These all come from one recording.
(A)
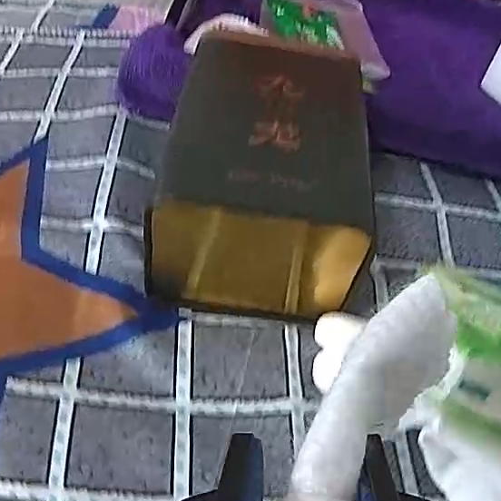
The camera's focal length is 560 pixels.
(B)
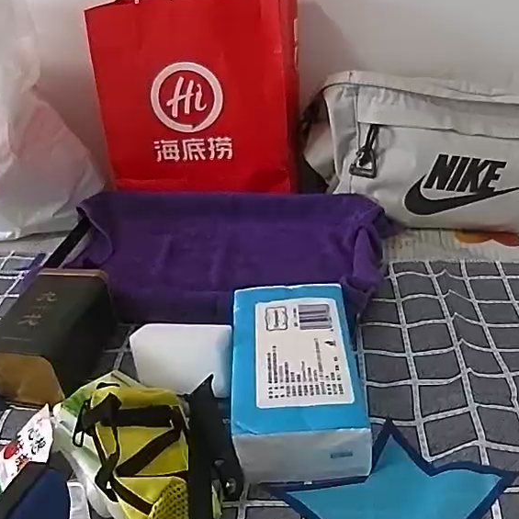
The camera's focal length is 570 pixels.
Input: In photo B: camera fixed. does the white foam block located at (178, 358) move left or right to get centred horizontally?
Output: right
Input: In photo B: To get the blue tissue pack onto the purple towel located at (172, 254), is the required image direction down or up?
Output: up
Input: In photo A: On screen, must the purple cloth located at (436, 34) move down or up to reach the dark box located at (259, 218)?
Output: down
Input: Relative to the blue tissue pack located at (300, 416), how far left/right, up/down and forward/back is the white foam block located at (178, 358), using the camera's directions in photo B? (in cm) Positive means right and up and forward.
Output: -9.3, 3.0, 6.4
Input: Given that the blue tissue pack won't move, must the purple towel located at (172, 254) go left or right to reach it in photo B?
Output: right
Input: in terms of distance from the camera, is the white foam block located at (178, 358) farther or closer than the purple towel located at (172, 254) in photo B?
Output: closer
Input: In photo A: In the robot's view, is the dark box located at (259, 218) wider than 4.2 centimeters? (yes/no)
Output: yes
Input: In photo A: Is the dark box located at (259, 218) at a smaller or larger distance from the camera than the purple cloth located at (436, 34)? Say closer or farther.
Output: closer
